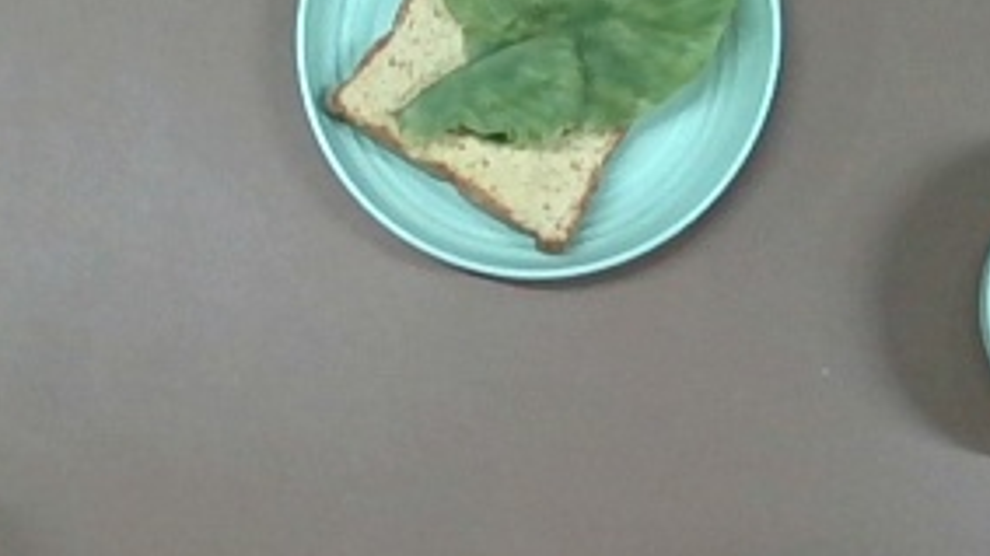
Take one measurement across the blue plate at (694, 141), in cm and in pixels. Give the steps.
True span ≈ 19.8 cm
Edges: (299, 36), (778, 36)
Span in pixels = 778 − 299 = 479 px
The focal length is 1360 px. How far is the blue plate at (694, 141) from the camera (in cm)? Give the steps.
Depth = focal length × true span / span in pixels = 1360 × 19.8 / 479 = 56.2 cm
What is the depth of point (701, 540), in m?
0.579
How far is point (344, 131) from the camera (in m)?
0.571
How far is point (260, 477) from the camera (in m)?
0.590
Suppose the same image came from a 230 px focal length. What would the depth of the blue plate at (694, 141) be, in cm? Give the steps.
Depth = focal length × true span / span in pixels = 230 × 19.8 / 479 = 9.5 cm
